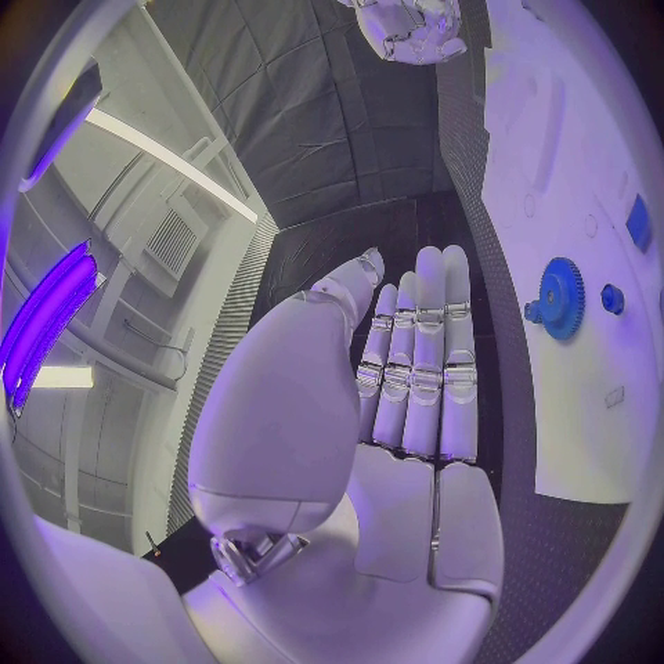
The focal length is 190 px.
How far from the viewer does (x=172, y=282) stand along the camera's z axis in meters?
1.382

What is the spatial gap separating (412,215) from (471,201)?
0.748 m

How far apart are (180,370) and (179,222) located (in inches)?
43.89

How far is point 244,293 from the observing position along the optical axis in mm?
1205

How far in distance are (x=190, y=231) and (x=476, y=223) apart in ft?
7.071

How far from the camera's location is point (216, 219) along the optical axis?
5.661 feet

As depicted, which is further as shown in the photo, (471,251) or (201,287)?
(201,287)

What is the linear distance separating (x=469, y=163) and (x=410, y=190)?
2.953 ft

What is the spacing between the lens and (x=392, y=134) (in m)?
0.798

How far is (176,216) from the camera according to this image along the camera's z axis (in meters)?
1.259

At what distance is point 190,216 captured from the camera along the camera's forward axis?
4.568 feet

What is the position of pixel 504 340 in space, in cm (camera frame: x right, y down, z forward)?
(26.7, 0.9, 22.4)

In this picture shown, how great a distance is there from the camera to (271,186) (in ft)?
3.577

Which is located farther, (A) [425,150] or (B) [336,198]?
(B) [336,198]

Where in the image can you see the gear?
(560,298)

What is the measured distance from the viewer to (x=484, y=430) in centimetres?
57.7

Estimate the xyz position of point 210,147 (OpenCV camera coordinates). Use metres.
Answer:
(-1.255, -1.510, 1.284)

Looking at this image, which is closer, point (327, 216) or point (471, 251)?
point (471, 251)
